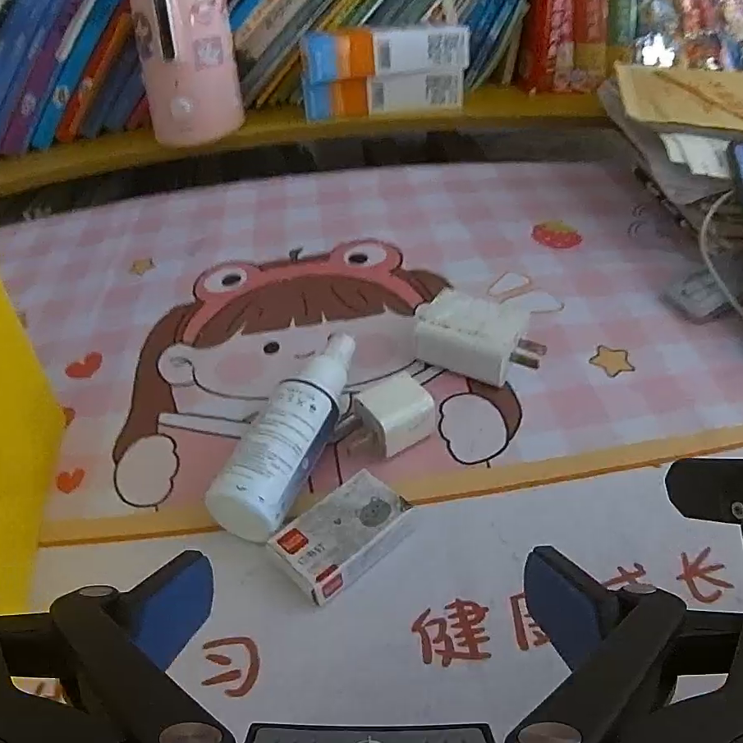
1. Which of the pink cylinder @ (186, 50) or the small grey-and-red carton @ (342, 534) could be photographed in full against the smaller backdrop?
the small grey-and-red carton
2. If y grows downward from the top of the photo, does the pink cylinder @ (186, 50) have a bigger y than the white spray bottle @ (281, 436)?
no
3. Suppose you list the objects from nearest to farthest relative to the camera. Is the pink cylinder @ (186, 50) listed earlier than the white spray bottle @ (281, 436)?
no
